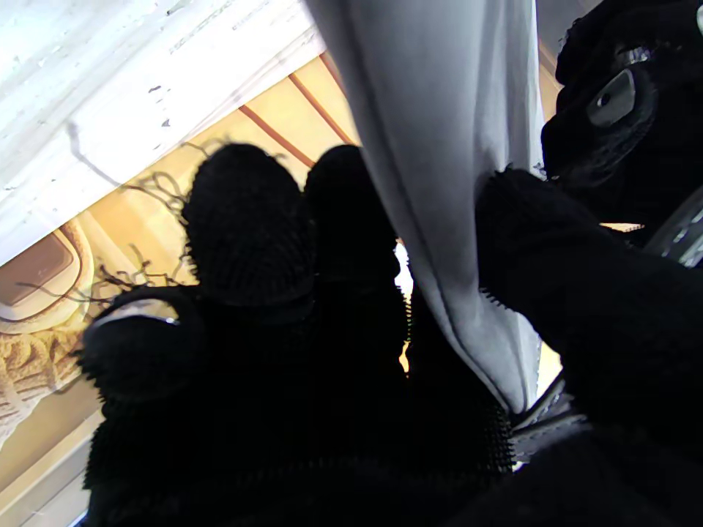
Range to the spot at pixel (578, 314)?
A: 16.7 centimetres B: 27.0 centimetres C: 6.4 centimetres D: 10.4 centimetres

C

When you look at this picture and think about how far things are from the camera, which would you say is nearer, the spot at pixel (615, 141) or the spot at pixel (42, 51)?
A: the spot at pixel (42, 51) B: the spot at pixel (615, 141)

B

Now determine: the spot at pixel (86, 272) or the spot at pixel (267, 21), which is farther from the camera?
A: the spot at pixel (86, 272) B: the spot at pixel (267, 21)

A

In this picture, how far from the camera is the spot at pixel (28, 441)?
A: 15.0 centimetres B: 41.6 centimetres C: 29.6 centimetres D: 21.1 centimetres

B

